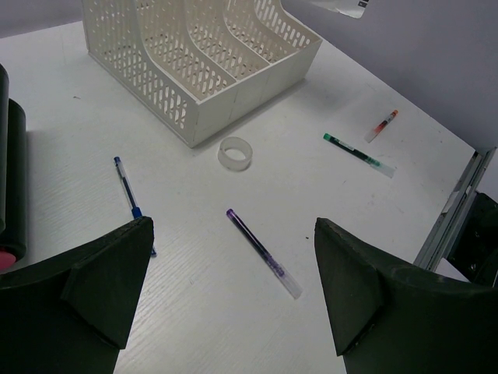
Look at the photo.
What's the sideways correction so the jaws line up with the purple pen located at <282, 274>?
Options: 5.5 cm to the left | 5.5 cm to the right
5.5 cm to the right
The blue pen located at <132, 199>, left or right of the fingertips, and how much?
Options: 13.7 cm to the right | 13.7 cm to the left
13.7 cm to the left
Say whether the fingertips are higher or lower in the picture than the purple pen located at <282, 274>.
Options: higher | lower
higher
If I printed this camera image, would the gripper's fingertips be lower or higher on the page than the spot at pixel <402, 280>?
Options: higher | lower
higher
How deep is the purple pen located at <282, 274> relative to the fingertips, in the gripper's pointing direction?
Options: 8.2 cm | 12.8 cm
8.2 cm
